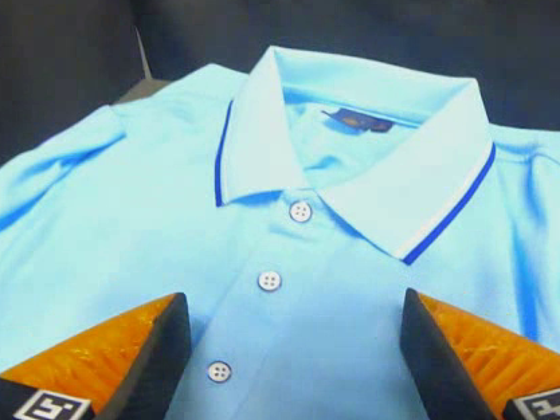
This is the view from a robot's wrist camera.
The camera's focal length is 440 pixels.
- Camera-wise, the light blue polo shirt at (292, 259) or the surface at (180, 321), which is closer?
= surface at (180, 321)
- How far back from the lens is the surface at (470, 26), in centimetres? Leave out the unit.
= 62.5
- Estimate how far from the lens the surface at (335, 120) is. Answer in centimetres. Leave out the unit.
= 26.6
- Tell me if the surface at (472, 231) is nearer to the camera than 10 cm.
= no
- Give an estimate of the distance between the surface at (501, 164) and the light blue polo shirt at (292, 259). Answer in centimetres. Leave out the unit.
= 13.2
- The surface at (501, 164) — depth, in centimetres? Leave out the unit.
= 22.0
